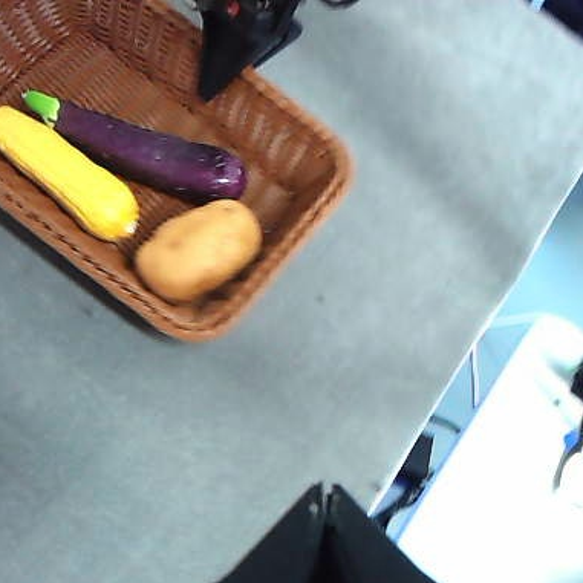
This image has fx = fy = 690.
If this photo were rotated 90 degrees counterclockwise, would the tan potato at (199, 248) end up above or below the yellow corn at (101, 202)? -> Above.
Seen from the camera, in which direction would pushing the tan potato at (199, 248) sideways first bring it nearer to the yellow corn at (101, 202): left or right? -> Left.
